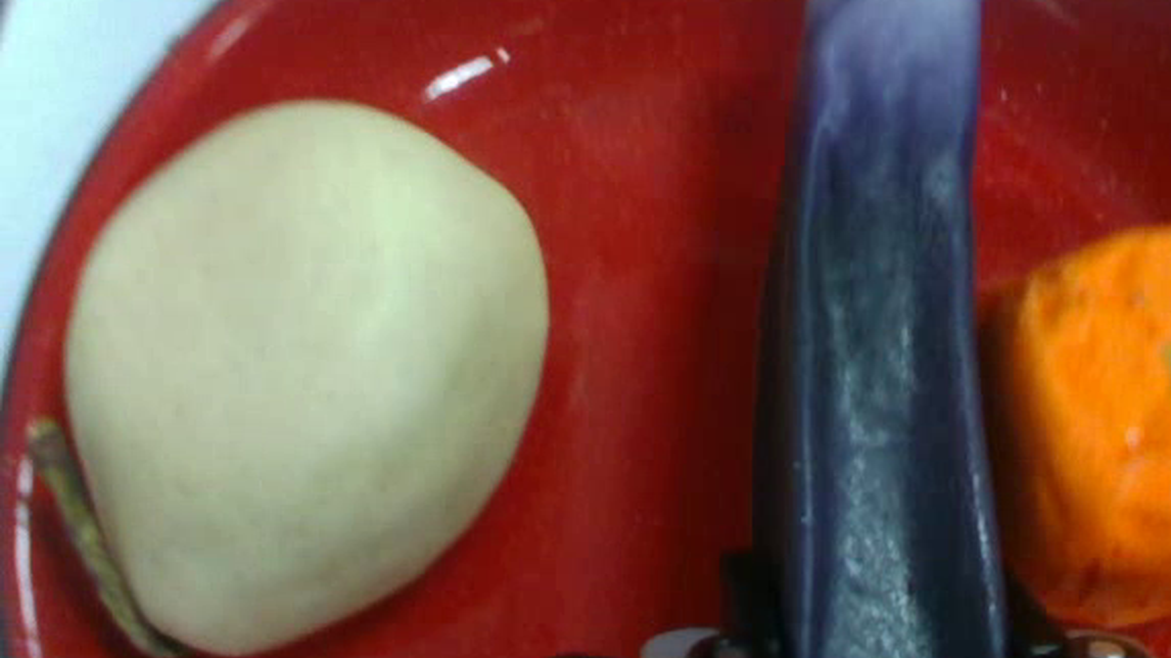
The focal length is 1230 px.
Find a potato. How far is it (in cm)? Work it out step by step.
Position in the image: (309, 372)
Edges: (53, 493), (535, 241)
Apparent size = √((535 − 53)² + (493 − 241)²) = 544 px
Actual size ≈ 8.8 cm
Depth = focal length × actual size / apparent size = 1230 × 8.8 / 544 = 19.9 cm
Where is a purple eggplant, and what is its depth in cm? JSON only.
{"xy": [883, 372], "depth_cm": 16.8}
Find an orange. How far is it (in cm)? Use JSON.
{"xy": [1157, 415], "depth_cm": 18.3}
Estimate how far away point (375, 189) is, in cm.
19.4
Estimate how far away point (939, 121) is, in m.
0.182
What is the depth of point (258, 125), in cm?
20.6
